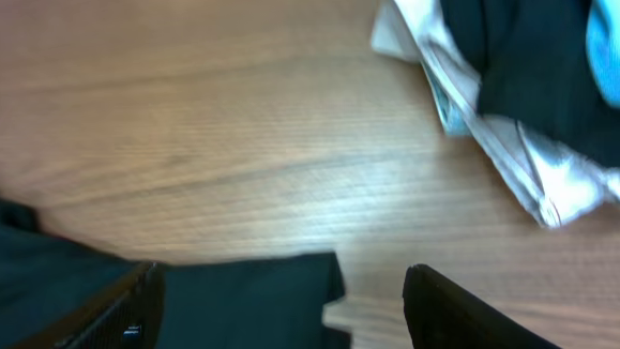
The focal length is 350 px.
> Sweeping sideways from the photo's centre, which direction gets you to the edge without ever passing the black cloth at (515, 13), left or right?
Left.
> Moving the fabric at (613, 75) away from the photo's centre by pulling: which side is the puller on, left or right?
Right.
